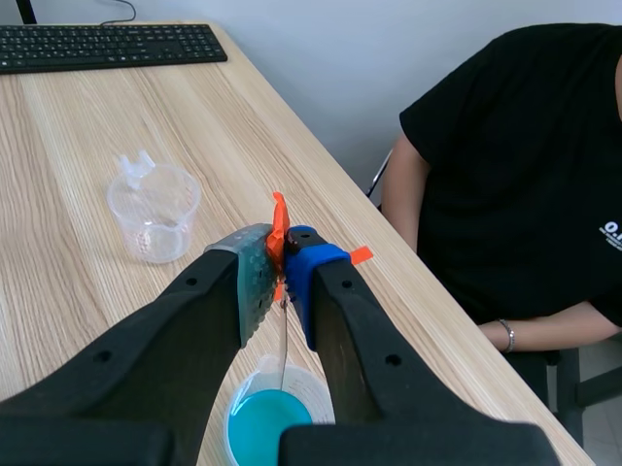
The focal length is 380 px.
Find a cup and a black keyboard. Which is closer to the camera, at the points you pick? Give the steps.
Cup: at (154, 198), depth ≈ 46.7 cm
Black keyboard: at (31, 49), depth ≈ 61.3 cm
Comparison: 46.7 < 61.3
Answer: cup
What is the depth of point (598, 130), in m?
0.53
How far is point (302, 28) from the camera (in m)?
0.82
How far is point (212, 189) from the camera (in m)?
0.54
